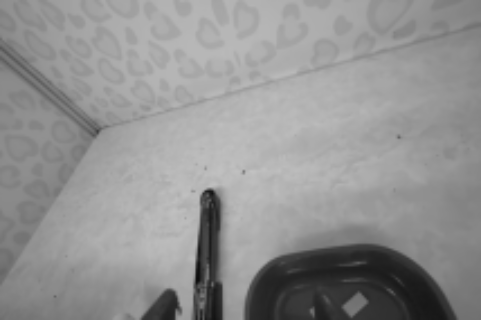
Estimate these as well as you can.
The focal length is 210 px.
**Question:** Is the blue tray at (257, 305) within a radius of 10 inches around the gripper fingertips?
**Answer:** yes

